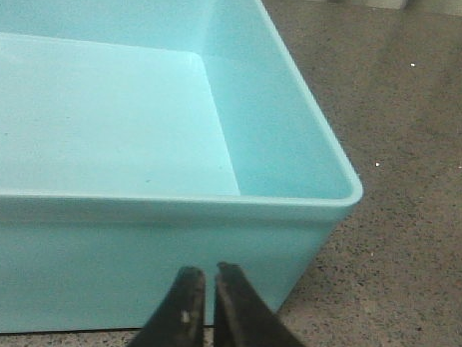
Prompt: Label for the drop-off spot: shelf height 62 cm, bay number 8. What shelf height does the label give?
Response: 62 cm

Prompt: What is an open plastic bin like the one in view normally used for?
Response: Holding or storing things

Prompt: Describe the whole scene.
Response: A light turquoise open-topped bin sits on a dark, speckled brown surface, with part of it cut off by the left edge of the photo. The bin looks empty. The dark, blurry tips of a gripper show at the bottom edge.

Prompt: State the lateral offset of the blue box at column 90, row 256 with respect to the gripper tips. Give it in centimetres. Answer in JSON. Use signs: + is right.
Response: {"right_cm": -4.6}

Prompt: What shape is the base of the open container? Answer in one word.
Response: Rectangular

